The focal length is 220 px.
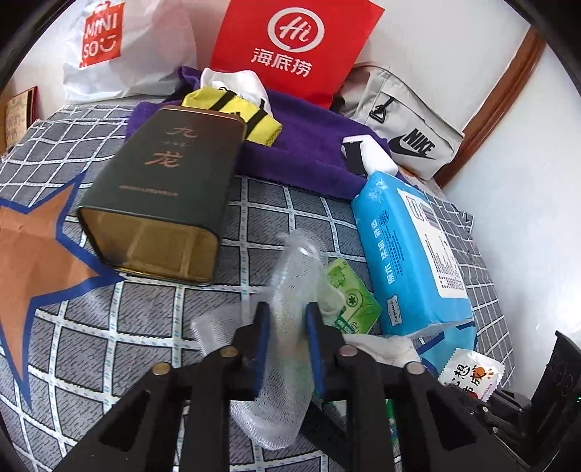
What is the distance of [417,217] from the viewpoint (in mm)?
181

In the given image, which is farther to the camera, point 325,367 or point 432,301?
point 432,301

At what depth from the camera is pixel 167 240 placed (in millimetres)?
94

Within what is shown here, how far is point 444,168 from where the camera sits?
1.884 ft

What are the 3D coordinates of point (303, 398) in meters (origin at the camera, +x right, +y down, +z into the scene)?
(0.009, 0.078, 0.100)

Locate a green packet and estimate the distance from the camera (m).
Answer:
(349, 294), 0.144 m

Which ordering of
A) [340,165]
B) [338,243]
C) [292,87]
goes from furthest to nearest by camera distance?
[292,87] > [340,165] > [338,243]

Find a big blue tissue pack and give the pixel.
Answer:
(410,254)

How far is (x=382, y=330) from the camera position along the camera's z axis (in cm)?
16.7

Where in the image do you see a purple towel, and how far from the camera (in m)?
(309, 145), 0.279 m

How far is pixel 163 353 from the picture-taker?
103 millimetres

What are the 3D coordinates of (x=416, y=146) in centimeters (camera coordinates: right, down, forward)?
(27.4, -22.4, 37.7)

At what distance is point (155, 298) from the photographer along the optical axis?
118 millimetres

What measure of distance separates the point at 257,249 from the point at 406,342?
134mm

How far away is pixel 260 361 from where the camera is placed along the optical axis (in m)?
0.08

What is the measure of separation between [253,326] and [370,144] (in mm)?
295

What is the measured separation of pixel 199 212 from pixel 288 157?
0.428 ft

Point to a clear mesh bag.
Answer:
(298, 261)

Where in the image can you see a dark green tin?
[163,192]

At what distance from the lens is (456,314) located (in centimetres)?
13.6

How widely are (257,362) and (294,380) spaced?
0.04 metres

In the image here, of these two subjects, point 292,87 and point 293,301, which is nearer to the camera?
point 293,301
